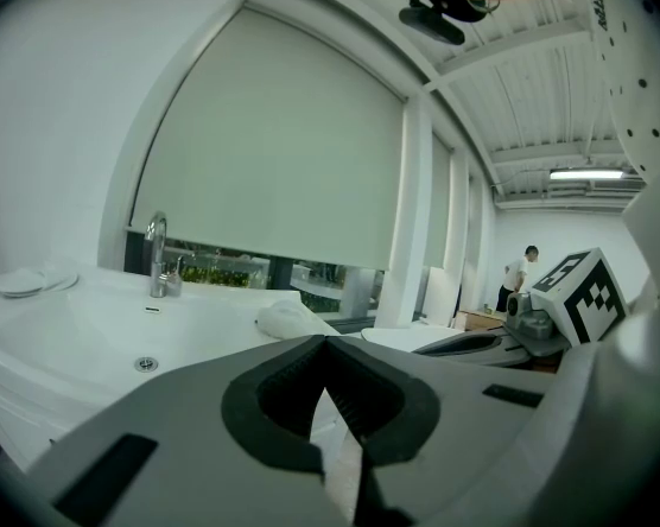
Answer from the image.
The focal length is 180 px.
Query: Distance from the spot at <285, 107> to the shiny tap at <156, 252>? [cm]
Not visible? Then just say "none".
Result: Straight line: 91.2 centimetres.
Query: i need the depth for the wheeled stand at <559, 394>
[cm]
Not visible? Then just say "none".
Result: none
